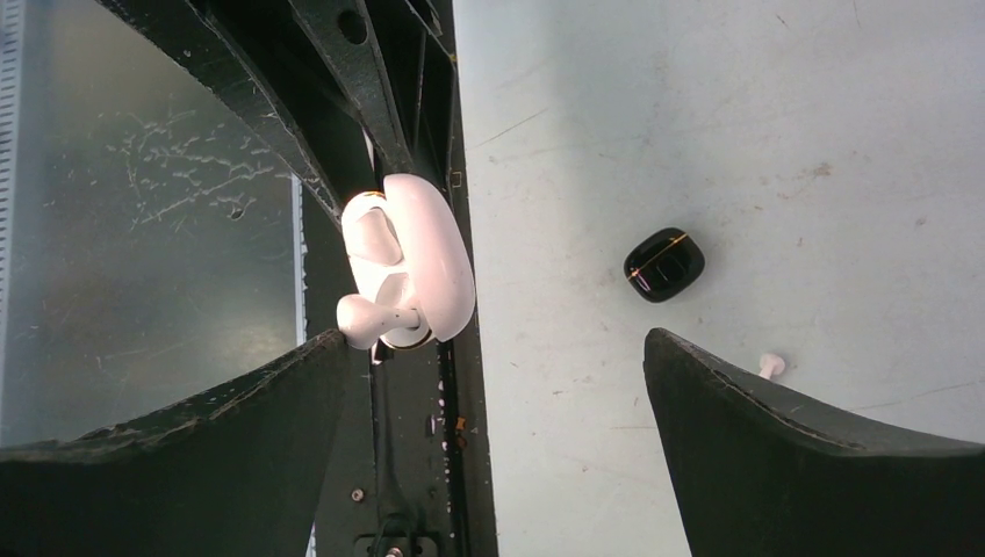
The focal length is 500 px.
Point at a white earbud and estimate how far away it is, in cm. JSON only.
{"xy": [367, 319], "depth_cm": 14.6}
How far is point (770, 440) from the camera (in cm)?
7.9
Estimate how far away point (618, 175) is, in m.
0.39
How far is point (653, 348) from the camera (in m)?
0.14
